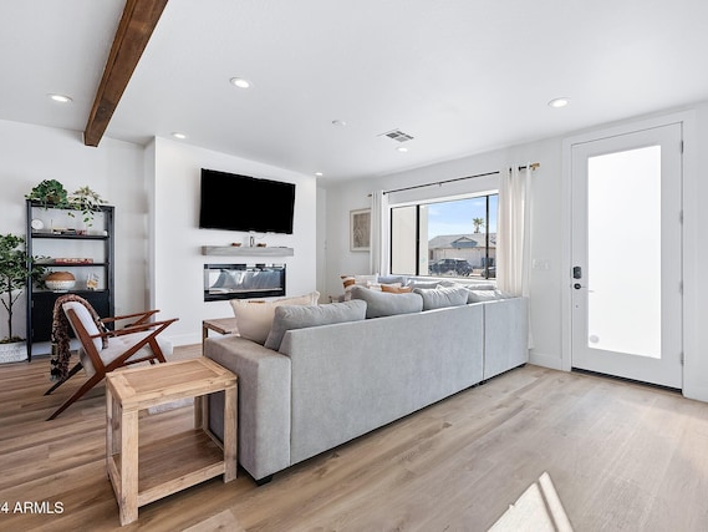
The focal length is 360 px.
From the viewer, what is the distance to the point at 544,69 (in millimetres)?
2514

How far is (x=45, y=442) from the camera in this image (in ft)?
7.45

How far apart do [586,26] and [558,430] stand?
2.55 m

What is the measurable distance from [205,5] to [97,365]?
7.87ft

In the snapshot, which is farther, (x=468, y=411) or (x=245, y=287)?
(x=245, y=287)

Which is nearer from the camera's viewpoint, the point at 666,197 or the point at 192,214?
the point at 666,197

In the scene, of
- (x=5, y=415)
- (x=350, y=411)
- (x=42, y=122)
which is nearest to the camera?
(x=350, y=411)

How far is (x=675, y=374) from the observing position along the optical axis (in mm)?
3018

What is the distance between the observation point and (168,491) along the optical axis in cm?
167

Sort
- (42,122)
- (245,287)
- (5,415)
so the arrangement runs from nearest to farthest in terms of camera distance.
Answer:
(5,415), (42,122), (245,287)

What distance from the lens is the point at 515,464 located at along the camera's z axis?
198 cm

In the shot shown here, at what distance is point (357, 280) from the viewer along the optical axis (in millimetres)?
5281

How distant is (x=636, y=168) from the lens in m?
3.26

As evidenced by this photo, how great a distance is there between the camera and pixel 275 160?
518 centimetres

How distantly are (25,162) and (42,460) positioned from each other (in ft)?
11.9

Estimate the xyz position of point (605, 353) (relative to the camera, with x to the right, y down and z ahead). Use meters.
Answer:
(2.51, 0.87, 3.44)

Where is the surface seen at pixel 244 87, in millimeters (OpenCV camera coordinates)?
(-894, -1467, 2996)

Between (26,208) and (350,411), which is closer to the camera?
(350,411)

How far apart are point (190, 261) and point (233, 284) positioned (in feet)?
2.23

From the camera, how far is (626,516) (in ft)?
5.10

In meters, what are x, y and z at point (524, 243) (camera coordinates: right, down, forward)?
(1.96, -0.26, 4.00)

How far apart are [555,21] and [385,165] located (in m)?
3.40

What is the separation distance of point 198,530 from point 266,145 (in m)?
3.98
